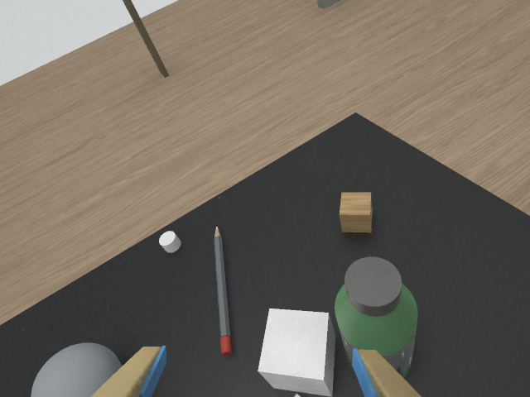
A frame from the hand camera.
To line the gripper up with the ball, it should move 14.0 centimetres to the left and 9.4 centimetres down.
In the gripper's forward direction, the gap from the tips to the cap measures 25.8 centimetres.
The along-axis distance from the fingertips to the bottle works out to 5.5 centimetres.
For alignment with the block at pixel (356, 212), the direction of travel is right.
